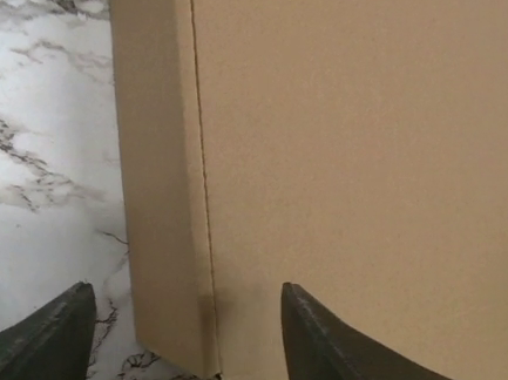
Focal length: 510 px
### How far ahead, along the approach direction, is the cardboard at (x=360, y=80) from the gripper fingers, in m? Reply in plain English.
Measured along the approach axis, the fingertips are short of the cardboard at (x=360, y=80) by 0.081 metres.

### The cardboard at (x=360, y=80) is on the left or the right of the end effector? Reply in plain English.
Relative to the gripper, the cardboard at (x=360, y=80) is on the right.

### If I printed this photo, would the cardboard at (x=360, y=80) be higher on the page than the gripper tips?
Yes.

